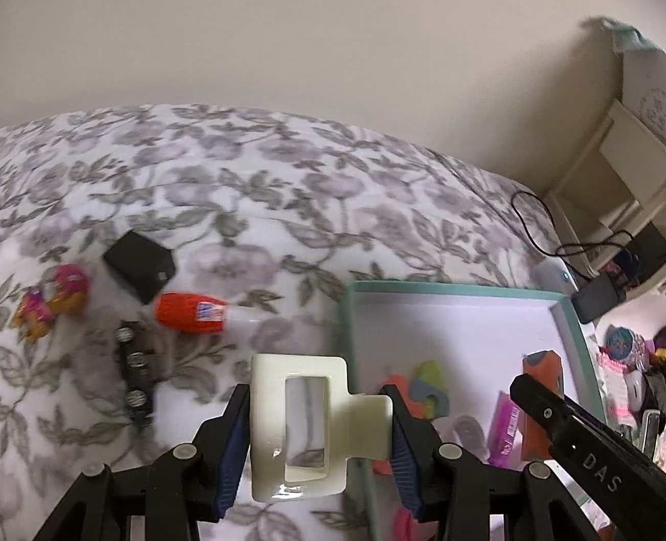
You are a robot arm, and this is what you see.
the depth at the bed at pixel (59, 216) (m)?

0.227 m or so.

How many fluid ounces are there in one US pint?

16 US fluid ounces

please estimate depth for the cream clip at pixel (300, 429)
I need it in m.

Around 0.192 m.

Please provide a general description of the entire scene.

A black gripper holds a glossy cream plastic object above a surface covered with floral fabric. Several small items lie on the fabric to the left, and a white tray with a teal rim holds more items to the right. A plain wall is visible behind, with cables and assorted clutter along the right side.

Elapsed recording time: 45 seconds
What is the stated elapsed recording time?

45 seconds

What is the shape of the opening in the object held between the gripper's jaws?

The opening is roughly rectangular.

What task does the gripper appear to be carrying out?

It appears to be moving small items between the patterned fabric and the tray.

